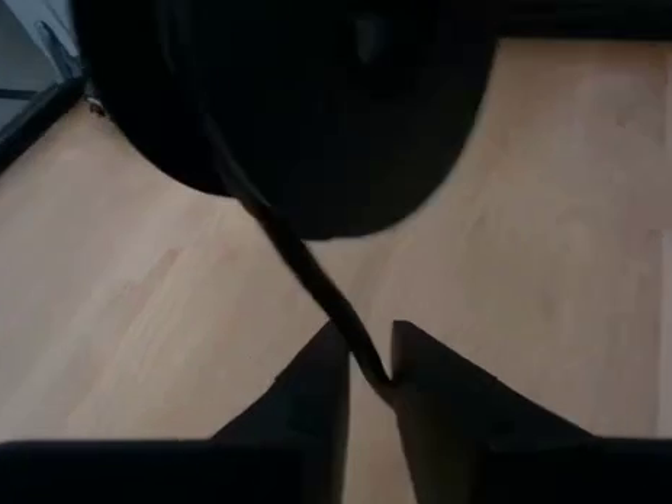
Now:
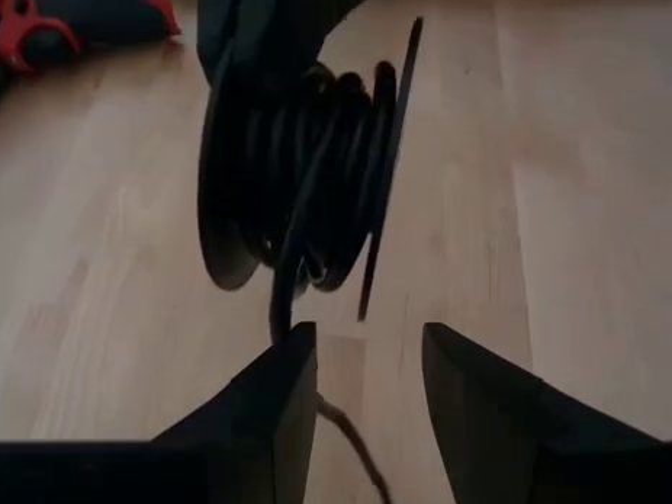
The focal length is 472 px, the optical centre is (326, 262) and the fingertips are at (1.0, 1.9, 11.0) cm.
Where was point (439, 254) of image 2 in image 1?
[550, 317]
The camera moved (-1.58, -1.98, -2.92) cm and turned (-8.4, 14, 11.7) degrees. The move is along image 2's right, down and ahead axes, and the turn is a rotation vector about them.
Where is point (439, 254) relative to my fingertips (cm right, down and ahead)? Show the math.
Match in image 1: (550, 317)
Lens distortion: small
With the camera's turn undone = (550, 317) rotated by (8.4, -14, -11.7) degrees = (421, 214)
Disparity in y = 214 - 254 = -40 px
Pixels from centre = 214 - 262 = -48 px
Depth = (focal length · move down - pixels from centre · move ahead) / disparity = (472 · (-1.98) - (-48) · (-2.92)) / (-40) = (-934.56 - 140.16) / (-40) = -1074.72 / (-40) = 26.9 cm
Right of the camera = (x - centre x) · depth / focal length = (439 - 326) · 26.9 / 472 = 6.4 cm
Down from the camera = (y - centre y) · depth / focal length = (254 - 262) · 26.9 / 472 = -0.5 cm
From the fingertips = (right, down, depth) - fingertips = (6.4, -0.5, 26.9) - (1.0, 1.9, 11.0) = (5.4, -2.4, 15.9) cm
Between the fingers? no
